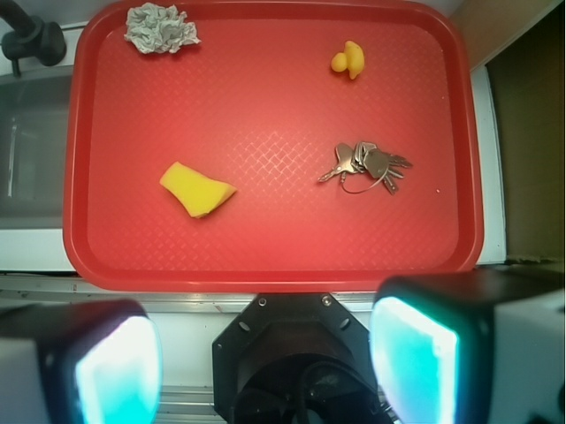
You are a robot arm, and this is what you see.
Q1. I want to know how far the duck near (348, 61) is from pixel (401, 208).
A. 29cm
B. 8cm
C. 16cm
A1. C

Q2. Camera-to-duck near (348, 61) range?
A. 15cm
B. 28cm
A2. B

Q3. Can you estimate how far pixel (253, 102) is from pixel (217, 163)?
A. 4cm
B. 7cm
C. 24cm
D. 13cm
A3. B

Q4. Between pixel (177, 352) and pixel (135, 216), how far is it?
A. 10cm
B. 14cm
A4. B

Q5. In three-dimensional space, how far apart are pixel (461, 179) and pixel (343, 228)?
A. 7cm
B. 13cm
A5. B

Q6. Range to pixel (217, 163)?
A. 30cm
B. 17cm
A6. A

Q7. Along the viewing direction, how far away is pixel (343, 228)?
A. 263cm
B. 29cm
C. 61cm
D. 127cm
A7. B

